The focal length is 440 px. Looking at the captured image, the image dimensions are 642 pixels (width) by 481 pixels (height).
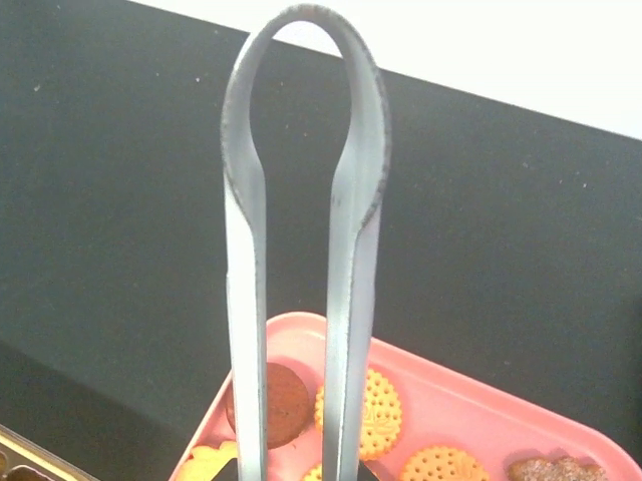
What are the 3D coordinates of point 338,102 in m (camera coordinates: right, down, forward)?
(0.016, -0.133, 0.422)

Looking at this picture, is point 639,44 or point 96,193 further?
point 639,44

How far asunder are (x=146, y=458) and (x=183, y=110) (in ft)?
0.976

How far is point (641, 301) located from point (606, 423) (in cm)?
9.8

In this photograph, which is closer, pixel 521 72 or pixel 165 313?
pixel 165 313

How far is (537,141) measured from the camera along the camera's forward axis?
0.405m

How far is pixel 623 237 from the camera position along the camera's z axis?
34.0 centimetres

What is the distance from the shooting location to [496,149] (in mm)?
393

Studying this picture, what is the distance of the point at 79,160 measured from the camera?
34.8 centimetres

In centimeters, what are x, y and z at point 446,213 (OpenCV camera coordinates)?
(9.6, -2.1, 34.3)

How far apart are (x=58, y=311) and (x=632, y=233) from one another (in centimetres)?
41.4

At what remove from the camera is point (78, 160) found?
34.8cm

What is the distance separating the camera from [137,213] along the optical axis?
0.319 m

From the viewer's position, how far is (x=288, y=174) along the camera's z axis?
0.356 meters

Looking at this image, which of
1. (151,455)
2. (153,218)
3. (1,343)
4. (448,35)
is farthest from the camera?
(448,35)

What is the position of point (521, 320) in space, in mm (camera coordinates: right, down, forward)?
(129, 52, 291)

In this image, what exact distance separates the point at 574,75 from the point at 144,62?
424 millimetres

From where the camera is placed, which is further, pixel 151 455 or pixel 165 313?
pixel 165 313

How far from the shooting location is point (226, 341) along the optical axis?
0.864ft

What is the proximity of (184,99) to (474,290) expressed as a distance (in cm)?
30.9

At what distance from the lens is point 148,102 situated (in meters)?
0.402

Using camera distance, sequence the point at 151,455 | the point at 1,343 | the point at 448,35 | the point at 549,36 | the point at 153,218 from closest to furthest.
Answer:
the point at 151,455 → the point at 1,343 → the point at 153,218 → the point at 549,36 → the point at 448,35

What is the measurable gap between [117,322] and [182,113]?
21.3 cm
